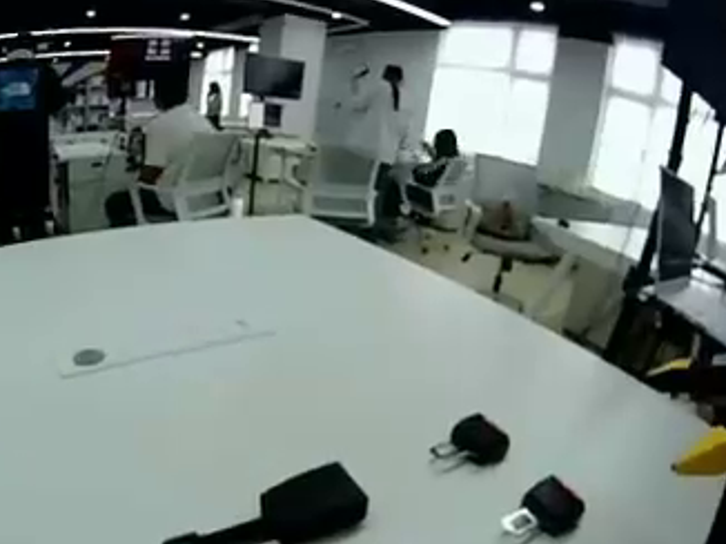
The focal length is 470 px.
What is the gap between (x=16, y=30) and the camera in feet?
14.62

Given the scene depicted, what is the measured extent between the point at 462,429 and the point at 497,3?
5617 millimetres

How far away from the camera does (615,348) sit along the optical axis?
1036 mm

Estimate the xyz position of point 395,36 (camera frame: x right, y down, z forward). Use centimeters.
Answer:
(51.4, -323.1, 587.7)

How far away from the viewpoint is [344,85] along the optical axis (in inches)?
258.00

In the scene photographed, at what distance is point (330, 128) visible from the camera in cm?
645.5

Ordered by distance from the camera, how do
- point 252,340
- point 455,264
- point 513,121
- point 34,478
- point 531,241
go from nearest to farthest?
point 34,478 → point 252,340 → point 531,241 → point 455,264 → point 513,121

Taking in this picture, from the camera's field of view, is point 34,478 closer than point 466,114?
Yes

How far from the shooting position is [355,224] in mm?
3441

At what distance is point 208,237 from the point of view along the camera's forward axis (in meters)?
0.99

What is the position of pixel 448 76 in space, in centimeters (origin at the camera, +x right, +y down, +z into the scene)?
(110.2, -244.2, 546.1)

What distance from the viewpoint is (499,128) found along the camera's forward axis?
196.56 inches

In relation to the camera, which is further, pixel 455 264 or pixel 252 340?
pixel 455 264

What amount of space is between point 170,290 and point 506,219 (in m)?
2.50

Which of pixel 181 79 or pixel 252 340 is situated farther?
pixel 181 79

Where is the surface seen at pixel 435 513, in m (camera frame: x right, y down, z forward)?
(0.065, 0.197, 0.351)

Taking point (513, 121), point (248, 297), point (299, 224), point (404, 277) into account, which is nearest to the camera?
point (248, 297)

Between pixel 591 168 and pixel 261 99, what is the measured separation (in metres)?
3.16

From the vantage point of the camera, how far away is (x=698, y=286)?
93.5 centimetres

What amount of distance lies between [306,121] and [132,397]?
6.21 metres

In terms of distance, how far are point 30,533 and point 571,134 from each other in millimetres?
5020

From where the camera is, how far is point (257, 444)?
394 millimetres

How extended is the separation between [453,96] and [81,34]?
501.3 cm
